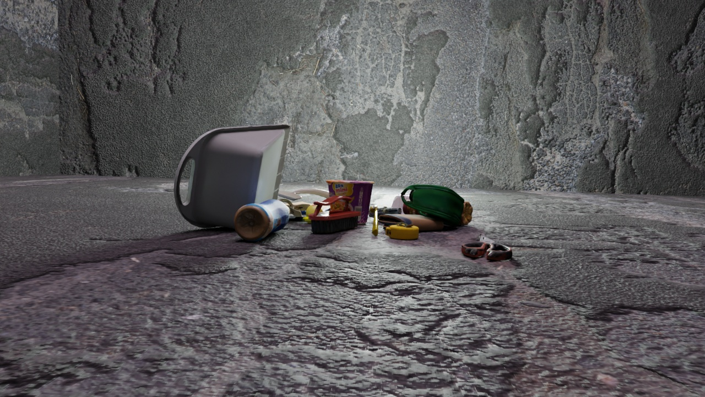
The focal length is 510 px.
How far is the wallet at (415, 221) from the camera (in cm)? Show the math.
Edges: (378, 216), (443, 227)
True span ≈ 14.2 cm
Span in pixels = sqrt((443 - 378)^2 + (227 - 216)^2) = 66 px
Depth = focal length * true span / span in pixels = 510 * 14.2 / 66 = 109.7 cm
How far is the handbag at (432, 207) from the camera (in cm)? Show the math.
Edges: (401, 192), (462, 217)
True span ≈ 14.8 cm
Span in pixels = sqrt((462 - 401)^2 + (217 - 192)^2) = 66 px
Depth = focal length * true span / span in pixels = 510 * 14.8 / 66 = 114.4 cm
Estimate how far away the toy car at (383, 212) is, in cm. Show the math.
Edges: (369, 212), (401, 212)
True span ≈ 8.1 cm
Span in pixels = 401 - 369 = 32 px
Depth = focal length * true span / span in pixels = 510 * 8.1 / 32 = 129.1 cm
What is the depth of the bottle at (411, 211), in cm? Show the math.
Edges: (403, 211), (472, 207)
True span ≈ 17.1 cm
Span in pixels = sqrt((472 - 403)^2 + (211 - 207)^2) = 69 px
Depth = focal length * true span / span in pixels = 510 * 17.1 / 69 = 126.4 cm
